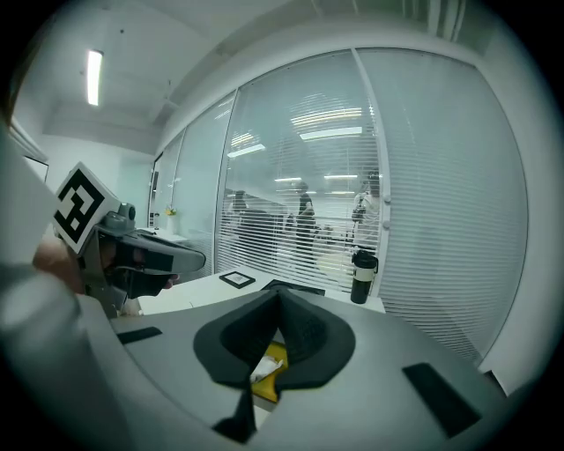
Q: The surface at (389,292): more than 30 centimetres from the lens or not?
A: Yes
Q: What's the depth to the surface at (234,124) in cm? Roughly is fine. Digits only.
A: 94
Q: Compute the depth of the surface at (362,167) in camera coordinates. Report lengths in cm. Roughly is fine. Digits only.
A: 53
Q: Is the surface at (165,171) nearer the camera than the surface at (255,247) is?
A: No
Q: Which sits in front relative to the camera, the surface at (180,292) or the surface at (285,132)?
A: surface at (180,292)
